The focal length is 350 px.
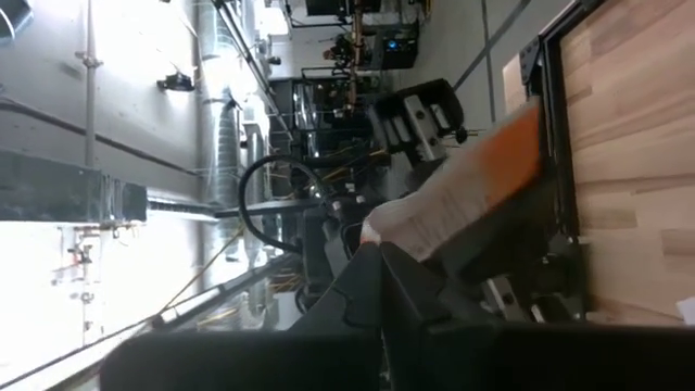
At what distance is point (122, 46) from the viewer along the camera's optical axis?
3.257 metres

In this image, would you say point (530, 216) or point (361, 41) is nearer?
point (530, 216)

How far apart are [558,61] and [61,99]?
10.362 ft

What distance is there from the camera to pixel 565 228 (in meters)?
0.521

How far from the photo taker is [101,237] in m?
2.751

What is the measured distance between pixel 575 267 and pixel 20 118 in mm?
3017

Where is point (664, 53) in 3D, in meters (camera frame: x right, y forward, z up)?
(0.343, 0.375, 0.155)

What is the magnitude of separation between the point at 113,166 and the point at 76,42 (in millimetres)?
998

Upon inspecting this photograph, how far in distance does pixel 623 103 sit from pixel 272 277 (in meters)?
5.070

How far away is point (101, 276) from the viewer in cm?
271.9

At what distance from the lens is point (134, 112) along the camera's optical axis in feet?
11.088

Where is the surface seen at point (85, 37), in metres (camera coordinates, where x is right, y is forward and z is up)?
(-2.066, 2.776, 1.279)

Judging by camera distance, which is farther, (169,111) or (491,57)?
(169,111)

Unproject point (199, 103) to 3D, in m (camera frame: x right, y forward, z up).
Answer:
(-1.986, 4.788, 1.288)

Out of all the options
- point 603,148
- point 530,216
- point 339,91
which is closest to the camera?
point 530,216

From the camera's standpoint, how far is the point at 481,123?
9.498 feet

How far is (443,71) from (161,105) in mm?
3114

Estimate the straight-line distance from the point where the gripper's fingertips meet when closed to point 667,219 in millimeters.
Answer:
431

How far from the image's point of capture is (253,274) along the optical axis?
14.999 ft

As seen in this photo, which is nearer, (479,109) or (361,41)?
(479,109)

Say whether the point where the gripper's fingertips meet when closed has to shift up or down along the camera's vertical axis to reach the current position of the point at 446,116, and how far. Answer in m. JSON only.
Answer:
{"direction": "up", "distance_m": 0.076}

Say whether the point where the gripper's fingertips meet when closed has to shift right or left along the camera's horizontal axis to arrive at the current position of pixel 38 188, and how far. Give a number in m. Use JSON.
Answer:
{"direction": "left", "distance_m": 1.714}

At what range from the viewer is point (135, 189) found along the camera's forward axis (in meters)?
2.823

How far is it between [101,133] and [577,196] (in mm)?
3449

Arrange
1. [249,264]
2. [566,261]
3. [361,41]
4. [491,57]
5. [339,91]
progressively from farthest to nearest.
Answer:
[339,91] → [361,41] → [249,264] → [491,57] → [566,261]

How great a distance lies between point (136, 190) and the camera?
2.840 meters

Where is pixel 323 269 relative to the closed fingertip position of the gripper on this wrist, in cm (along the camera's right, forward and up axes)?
(-2.8, 16.9, -3.8)
